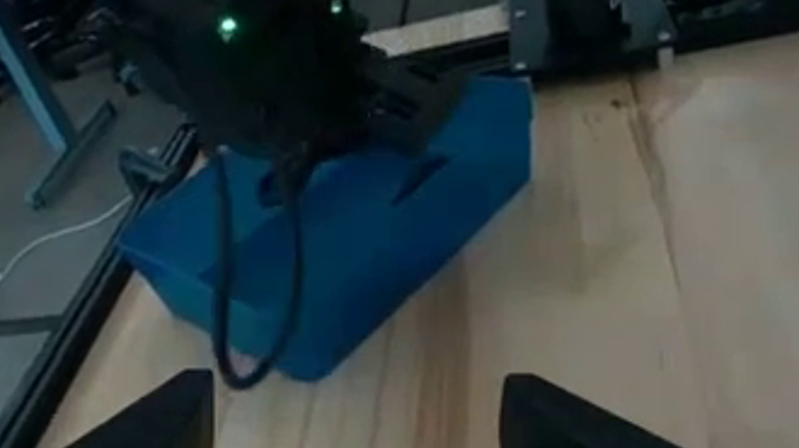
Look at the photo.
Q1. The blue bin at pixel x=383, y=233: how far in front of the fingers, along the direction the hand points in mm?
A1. 347

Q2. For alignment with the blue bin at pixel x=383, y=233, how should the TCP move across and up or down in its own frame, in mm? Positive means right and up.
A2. [37, -77]

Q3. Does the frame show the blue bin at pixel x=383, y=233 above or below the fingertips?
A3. above

